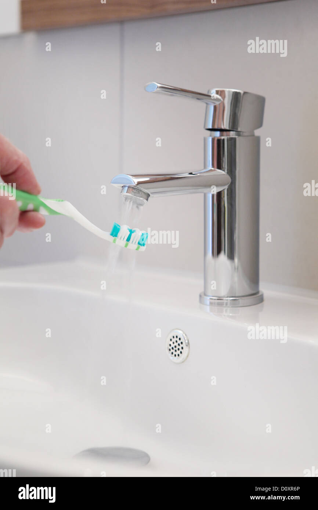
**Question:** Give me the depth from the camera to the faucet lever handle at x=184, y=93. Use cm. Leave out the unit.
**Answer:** 71

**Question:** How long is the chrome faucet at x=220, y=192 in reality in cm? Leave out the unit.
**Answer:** 18

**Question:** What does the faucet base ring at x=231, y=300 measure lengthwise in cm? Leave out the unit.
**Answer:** 5

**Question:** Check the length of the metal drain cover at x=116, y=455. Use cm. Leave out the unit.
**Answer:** 6

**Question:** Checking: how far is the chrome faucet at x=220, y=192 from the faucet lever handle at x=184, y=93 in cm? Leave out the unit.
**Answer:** 9

